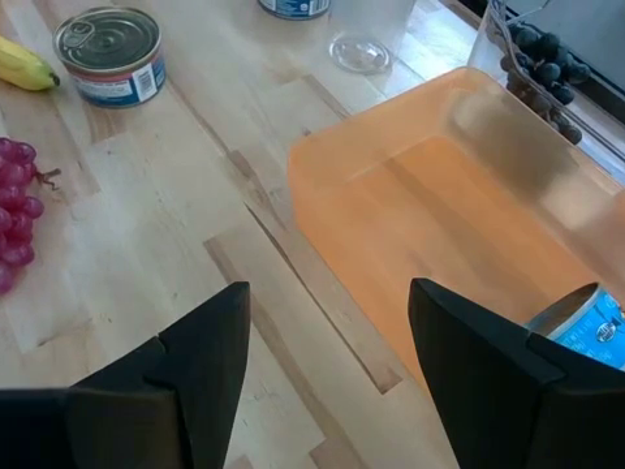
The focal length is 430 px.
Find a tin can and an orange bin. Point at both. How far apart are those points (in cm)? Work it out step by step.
Tin can: at (108, 39), depth ≈ 35.2 cm
Orange bin: at (449, 194), depth ≈ 35.1 cm
Difference in the image plane ≈ 31.2 cm
Depth difference = 35.2 - 35.1 = 0.1 cm
Total distance = √(difference in the image plane² + depth difference²) = √(31.2² + 0.1²) = 31.2 cm
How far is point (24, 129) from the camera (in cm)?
35.0
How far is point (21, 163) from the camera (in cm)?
29.1
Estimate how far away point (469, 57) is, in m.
0.350
